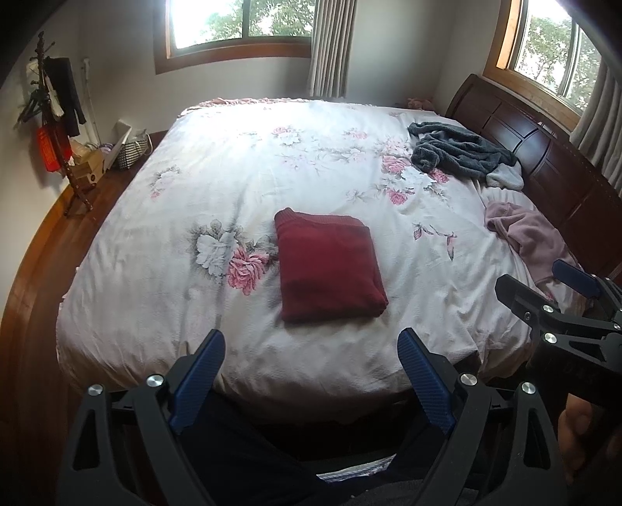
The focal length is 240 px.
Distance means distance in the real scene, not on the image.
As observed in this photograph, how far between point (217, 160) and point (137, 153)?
150.2cm

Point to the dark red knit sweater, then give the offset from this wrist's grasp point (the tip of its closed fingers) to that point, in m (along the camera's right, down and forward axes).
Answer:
[329,268], offset (0.043, -0.026, 0.413)

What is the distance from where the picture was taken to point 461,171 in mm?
880

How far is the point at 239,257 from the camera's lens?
0.553m

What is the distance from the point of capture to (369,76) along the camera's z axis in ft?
5.058

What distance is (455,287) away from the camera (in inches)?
22.30

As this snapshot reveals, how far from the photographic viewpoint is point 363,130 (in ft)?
3.631

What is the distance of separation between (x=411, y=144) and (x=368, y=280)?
3.027 feet

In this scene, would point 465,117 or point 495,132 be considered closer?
point 495,132

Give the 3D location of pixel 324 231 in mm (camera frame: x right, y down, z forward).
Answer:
(36, -84, 611)

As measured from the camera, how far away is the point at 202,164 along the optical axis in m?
0.815

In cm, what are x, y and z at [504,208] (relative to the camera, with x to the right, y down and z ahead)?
(81.3, -23.5, 72.9)

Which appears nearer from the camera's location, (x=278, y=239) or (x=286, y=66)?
(x=278, y=239)

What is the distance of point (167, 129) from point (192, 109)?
870 millimetres

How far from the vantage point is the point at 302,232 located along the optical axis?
0.601 metres

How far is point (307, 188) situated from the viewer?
776 millimetres

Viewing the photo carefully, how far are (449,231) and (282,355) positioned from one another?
2.083 ft

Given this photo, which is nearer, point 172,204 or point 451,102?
point 172,204
